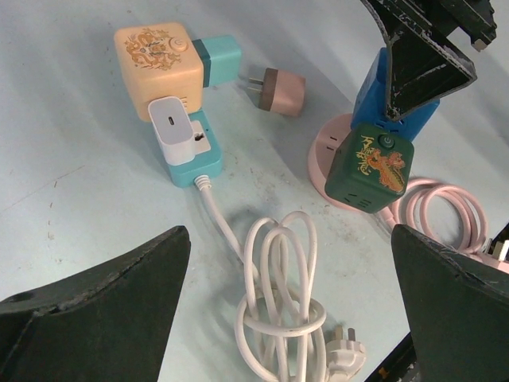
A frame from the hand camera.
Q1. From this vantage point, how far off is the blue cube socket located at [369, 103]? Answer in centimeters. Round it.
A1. 30 cm

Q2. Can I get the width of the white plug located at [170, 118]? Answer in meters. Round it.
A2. 0.03 m

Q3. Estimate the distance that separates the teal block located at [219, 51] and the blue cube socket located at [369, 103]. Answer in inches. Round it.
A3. 6 in

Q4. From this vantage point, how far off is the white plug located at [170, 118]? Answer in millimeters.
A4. 270 mm

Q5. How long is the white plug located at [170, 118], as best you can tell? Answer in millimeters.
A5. 55 mm

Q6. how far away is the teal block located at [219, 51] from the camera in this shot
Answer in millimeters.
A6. 307 mm

